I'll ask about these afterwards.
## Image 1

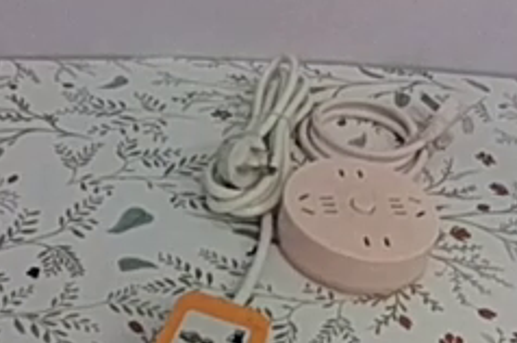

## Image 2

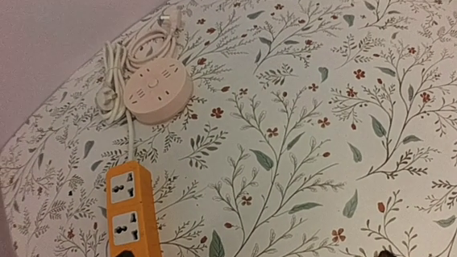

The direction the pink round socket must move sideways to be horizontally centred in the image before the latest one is left.
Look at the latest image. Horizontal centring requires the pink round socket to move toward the right.
